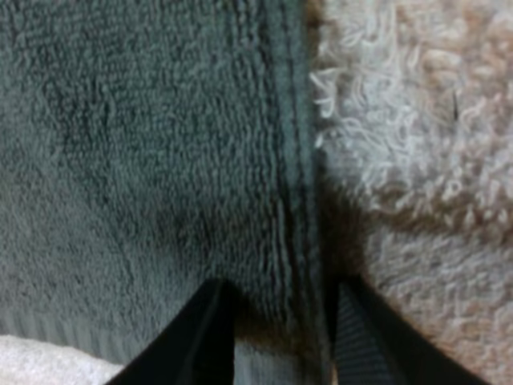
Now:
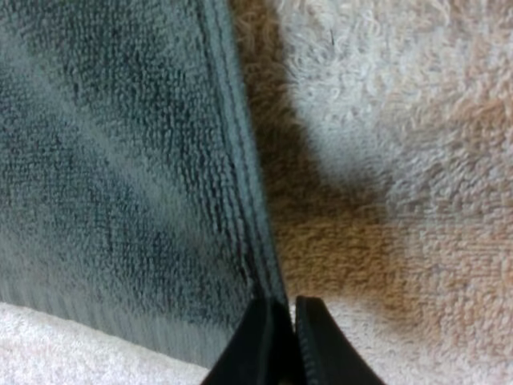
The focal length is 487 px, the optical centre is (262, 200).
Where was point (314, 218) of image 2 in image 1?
hidden
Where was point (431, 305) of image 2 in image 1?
out of view
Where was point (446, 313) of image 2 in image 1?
out of view
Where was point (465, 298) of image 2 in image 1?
out of view
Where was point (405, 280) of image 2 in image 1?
out of view
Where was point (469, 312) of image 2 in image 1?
out of view
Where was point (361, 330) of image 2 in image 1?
out of view
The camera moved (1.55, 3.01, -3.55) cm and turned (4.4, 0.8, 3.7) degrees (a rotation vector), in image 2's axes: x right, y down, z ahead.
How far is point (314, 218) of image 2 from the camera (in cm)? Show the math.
In image 1: hidden, so can't triangulate
Estimated depth: about 14.7 cm
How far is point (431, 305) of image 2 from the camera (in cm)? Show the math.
In image 1: out of view, so can't triangulate
Estimated depth: about 14.4 cm
